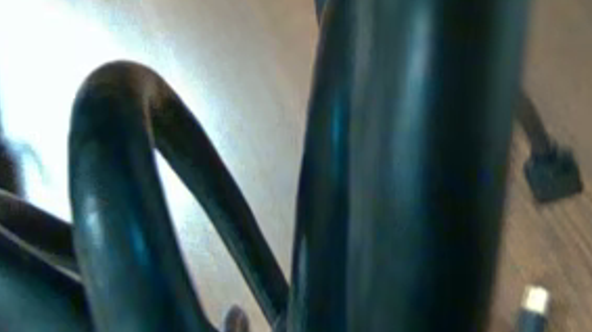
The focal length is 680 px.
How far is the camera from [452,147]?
0.05 meters

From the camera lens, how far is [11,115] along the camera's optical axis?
0.55 meters

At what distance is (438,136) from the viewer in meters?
0.05

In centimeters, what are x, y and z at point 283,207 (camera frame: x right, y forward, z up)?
(-0.6, 43.5, -2.6)

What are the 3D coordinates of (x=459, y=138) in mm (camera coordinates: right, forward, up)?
(12, 48, 2)

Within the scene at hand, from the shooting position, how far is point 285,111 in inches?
18.23

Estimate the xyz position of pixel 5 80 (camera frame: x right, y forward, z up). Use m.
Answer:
(-0.230, 0.566, 0.070)

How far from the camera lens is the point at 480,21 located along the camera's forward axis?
4.6 cm

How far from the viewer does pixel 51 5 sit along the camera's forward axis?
1.919 ft

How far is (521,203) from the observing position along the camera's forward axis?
1.259ft

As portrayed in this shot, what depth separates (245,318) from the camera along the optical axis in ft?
1.35

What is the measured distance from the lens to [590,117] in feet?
1.27
